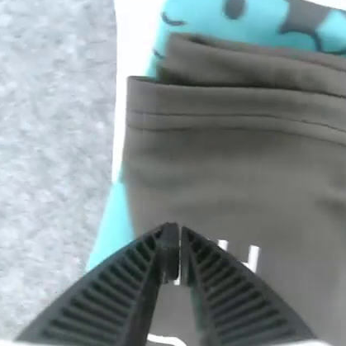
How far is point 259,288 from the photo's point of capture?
98 millimetres

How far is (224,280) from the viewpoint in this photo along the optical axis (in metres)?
0.102

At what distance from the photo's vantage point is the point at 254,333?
0.083 m

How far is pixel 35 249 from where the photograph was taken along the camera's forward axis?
20.8 cm

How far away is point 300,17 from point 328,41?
0.051 ft

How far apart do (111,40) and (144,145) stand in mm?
61

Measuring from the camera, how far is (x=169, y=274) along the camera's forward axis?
0.124 meters

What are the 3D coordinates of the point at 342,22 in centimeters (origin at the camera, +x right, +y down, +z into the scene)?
(6.8, -6.1, 14.7)

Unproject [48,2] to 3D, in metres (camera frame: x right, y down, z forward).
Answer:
(-0.060, -0.082, 0.187)

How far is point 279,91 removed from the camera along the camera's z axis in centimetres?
14.9

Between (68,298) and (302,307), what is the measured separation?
11.7 cm

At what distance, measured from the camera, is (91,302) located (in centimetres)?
9.4

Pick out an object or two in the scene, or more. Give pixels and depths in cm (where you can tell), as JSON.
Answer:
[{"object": "folded dark shirt", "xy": [279, 183]}, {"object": "white shirt", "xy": [134, 33], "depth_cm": 17.6}, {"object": "teal shirt", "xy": [196, 18], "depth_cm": 15.4}]

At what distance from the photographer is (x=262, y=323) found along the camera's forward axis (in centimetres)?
8.6

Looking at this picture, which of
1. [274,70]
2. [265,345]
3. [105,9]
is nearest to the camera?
[265,345]

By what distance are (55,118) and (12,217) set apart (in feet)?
0.191

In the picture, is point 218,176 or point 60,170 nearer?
point 218,176

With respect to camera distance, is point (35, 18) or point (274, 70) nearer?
point (274, 70)
